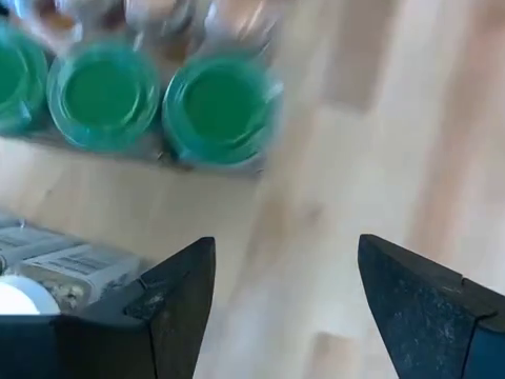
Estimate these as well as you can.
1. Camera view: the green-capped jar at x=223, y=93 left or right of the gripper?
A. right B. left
B.
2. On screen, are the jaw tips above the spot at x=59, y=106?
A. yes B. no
B.
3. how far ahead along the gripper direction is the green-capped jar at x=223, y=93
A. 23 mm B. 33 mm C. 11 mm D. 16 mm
B.
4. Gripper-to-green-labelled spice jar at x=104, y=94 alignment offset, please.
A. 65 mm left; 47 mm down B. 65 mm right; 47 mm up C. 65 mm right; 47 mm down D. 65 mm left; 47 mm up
D.
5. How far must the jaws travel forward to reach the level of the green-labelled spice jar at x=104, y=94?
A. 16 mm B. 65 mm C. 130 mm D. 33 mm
D.
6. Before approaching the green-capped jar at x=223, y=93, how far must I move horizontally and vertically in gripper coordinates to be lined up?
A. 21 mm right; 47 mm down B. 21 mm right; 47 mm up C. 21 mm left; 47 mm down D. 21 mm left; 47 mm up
D.
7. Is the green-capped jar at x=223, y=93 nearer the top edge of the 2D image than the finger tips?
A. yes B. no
A.
